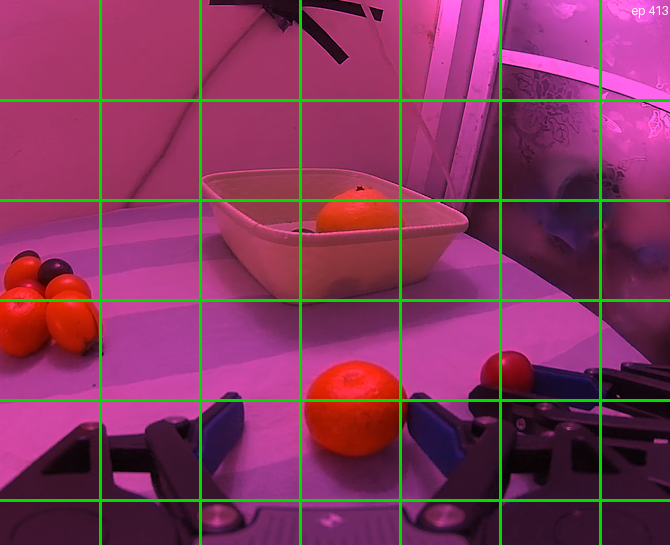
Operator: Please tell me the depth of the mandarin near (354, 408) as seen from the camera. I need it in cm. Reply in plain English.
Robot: Approximately 13.3 cm.
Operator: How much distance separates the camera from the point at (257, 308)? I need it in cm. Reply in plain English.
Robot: 23.0 cm from the camera.
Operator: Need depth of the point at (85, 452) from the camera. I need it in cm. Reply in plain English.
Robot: Somewhere near 7.4 cm.
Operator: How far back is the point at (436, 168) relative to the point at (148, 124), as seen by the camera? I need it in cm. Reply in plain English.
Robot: About 19.5 cm further away.
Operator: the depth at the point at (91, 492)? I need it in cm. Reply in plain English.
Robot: Its depth is about 5.4 cm.
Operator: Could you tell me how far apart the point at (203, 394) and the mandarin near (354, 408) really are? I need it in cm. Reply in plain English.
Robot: 7.4 cm
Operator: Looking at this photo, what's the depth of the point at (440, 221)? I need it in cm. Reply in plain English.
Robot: Roughly 30.4 cm.
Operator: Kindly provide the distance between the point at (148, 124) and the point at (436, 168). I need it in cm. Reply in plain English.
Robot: Around 41.8 cm, point to point.
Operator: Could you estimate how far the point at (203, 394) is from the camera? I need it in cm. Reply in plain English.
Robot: 16.2 cm.
